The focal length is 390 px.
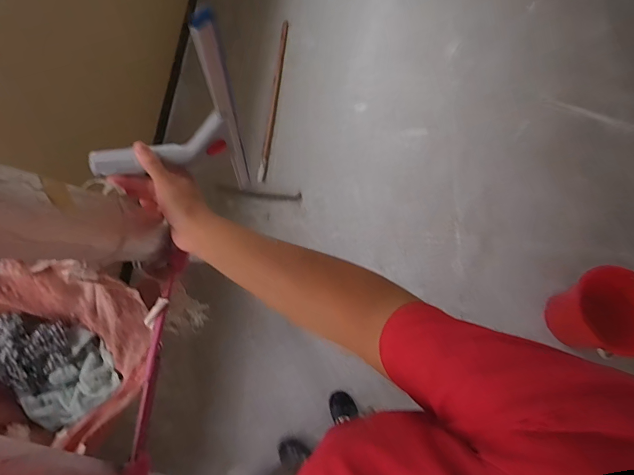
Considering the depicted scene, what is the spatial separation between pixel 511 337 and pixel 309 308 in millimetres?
197

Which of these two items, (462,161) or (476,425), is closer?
(476,425)

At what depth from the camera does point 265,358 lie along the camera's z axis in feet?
4.846

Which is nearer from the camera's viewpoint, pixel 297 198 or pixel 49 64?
pixel 49 64

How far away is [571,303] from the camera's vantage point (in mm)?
1548

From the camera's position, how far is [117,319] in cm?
49.5

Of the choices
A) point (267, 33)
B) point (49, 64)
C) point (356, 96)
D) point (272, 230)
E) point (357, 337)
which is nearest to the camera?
point (357, 337)

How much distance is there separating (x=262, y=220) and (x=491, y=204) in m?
1.168

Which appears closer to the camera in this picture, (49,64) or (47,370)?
(47,370)

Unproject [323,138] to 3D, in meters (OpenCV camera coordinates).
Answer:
(0.033, -0.506, 1.983)

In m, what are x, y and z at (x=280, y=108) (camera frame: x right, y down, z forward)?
(-0.191, -0.662, 1.999)

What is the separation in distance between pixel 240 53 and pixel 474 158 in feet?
4.815

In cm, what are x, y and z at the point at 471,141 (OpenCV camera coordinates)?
(79.7, -49.5, 204.2)

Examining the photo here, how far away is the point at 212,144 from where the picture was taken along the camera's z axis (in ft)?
1.562

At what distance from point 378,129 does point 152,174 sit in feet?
5.583

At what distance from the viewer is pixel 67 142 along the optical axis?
1391 millimetres

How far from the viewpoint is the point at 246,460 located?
1415 mm

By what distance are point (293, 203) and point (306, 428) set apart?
93.3 centimetres

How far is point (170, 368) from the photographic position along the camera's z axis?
1422 millimetres

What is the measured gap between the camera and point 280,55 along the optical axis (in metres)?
2.077

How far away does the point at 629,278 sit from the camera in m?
1.467

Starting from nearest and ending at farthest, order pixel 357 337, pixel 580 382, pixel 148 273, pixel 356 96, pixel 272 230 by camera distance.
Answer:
pixel 580 382 → pixel 357 337 → pixel 148 273 → pixel 272 230 → pixel 356 96

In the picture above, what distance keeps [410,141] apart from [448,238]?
0.520 metres
